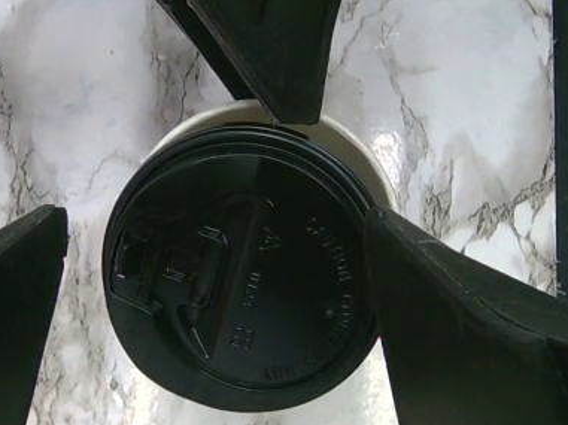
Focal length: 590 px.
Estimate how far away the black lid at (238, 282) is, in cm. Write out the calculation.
Physical span ~ 8.3 cm
Endpoints: (233, 125), (243, 410)
Span in the image = sqrt((243 - 233)**2 + (410 - 125)**2) = 285 px
Depth = focal length * physical span / span in the image = 590 * 8.3 / 285 = 17.2 cm
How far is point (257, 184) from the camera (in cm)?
16.2
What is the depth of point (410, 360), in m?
0.113
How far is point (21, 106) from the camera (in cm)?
30.0
